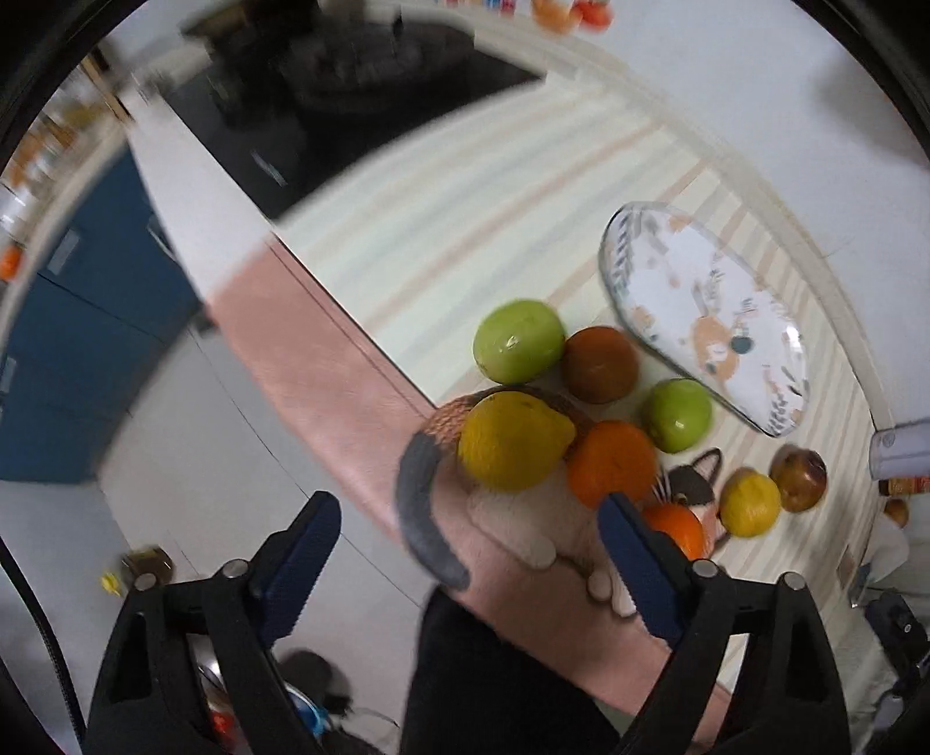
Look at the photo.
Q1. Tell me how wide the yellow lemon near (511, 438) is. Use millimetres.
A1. 65

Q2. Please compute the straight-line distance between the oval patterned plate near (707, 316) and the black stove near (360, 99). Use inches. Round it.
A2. 18

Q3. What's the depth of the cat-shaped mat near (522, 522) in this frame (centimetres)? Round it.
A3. 25

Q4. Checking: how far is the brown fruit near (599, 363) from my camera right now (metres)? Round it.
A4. 0.22

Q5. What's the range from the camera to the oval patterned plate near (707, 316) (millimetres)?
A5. 280

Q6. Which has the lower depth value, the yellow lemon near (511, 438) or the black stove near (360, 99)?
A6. yellow lemon

